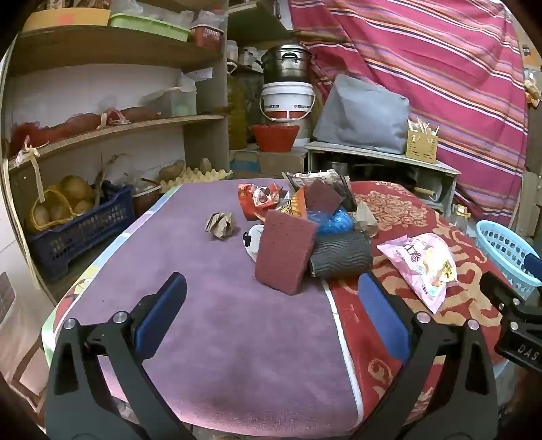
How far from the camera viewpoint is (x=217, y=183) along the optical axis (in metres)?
0.579

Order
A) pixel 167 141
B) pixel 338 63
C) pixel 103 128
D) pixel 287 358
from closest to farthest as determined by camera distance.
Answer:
pixel 287 358 < pixel 103 128 < pixel 167 141 < pixel 338 63

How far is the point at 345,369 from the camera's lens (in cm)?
13.4

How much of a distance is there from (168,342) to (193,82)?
997mm

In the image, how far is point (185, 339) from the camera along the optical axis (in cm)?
16.4

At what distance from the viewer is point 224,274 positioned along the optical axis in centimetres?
25.4

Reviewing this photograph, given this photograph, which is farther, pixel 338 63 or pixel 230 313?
pixel 338 63

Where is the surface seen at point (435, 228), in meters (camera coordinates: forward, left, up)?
(0.329, -0.335, -0.028)

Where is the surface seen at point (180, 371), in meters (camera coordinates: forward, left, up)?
(0.131, 0.079, -0.135)

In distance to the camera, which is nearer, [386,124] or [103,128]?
[103,128]

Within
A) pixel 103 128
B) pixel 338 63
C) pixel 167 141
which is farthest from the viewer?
pixel 338 63

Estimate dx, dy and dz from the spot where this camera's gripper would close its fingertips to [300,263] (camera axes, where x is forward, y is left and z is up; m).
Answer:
(0.081, -0.030, -0.015)

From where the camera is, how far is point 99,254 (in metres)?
0.390

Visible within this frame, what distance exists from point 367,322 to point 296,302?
80 millimetres

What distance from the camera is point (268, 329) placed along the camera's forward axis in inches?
7.12

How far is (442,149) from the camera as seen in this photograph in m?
0.894

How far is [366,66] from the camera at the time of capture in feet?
3.003

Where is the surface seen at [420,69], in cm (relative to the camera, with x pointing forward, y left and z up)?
(76.3, -88.8, 86.9)

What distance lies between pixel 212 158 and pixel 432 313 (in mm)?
976

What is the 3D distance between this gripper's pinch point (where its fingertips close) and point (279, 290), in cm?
10.6

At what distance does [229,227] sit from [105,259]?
229mm

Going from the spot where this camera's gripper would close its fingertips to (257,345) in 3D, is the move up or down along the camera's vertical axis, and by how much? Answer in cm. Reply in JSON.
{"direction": "down", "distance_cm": 8.3}

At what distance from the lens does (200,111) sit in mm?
842

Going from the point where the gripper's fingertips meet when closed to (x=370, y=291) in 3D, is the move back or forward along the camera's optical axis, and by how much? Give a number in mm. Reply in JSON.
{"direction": "back", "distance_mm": 36}

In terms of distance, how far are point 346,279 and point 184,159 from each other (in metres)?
1.001

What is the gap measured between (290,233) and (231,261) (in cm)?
10.2

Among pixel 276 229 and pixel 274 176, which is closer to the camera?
pixel 276 229
